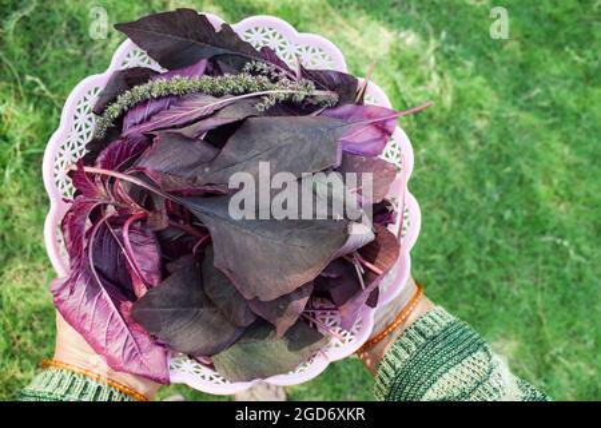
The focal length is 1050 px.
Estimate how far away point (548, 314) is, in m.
1.003
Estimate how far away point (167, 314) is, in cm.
66.4
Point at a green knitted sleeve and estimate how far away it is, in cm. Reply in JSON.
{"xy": [446, 365], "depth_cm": 77.1}
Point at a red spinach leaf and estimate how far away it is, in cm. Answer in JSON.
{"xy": [267, 352], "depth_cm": 68.8}
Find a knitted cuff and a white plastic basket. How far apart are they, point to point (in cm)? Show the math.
Knitted cuff: at (68, 388), depth ≈ 74.3 cm
White plastic basket: at (289, 52), depth ≈ 77.4 cm
Offset in the image plane ≈ 28.9 cm
Depth offset = 77.4 - 74.3 = 3.1 cm
Straight-line distance = √(offset in the image plane² + depth offset²) = √(28.9² + 3.1²) = 29.1 cm
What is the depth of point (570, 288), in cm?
100.9
